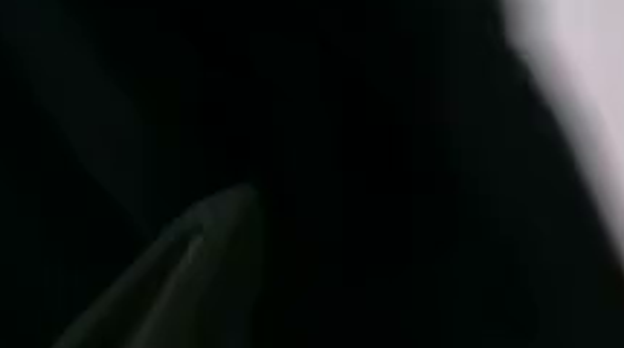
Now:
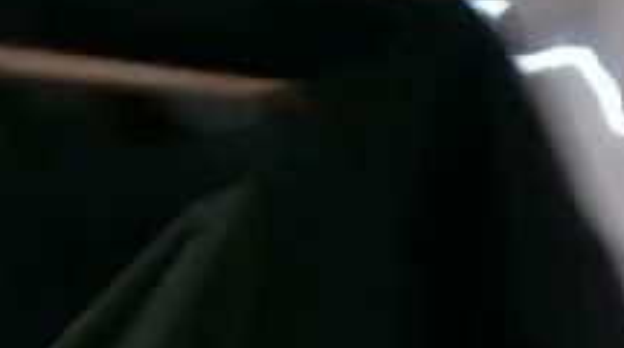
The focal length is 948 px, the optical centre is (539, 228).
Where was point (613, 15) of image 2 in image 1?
out of view
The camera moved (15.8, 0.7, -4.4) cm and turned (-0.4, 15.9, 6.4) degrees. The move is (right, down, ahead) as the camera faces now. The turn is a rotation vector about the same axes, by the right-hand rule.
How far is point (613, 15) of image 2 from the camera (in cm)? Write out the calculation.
In image 1: out of view, so can't triangulate
Depth by eye ≈ 148.2 cm
